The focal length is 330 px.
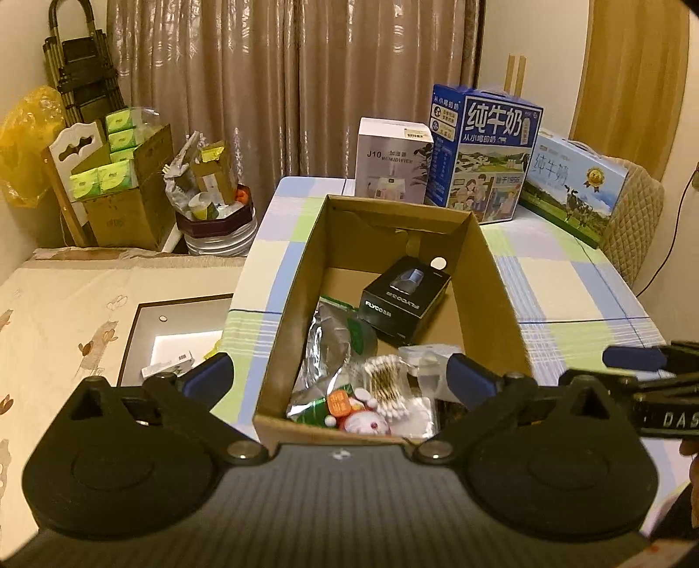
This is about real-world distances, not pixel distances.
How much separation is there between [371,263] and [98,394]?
45.7 centimetres

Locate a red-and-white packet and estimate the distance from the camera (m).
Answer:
[350,411], 0.273 m

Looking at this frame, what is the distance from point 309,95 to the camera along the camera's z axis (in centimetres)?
136.0

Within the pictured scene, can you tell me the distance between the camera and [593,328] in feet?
1.423

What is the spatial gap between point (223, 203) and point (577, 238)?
43.74 inches

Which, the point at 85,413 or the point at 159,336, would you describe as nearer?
the point at 85,413

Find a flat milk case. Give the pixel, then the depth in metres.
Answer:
[572, 188], 0.614 metres

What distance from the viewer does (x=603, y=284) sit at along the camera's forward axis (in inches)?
20.61

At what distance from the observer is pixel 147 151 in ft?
3.041

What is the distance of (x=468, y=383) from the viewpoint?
0.112 metres

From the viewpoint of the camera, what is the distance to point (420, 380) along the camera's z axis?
30.5 cm

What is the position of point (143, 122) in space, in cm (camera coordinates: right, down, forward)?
(-82.7, -64.2, 106.9)

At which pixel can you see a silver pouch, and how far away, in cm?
[323, 350], 36.4 cm

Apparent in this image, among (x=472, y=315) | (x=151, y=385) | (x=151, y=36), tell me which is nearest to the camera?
(x=151, y=385)

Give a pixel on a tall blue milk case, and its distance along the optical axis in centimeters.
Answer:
[485, 153], 54.0 centimeters

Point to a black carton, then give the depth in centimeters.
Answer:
(404, 297), 39.4 centimeters

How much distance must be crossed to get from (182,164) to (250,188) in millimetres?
700

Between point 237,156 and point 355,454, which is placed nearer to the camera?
point 355,454

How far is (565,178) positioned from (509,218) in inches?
7.35

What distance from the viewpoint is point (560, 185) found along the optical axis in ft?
2.104

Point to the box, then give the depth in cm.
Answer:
(494, 280), 33.4 cm

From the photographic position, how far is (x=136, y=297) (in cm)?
82.1

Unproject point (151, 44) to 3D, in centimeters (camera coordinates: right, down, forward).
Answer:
(-98.0, -120.0, 114.4)
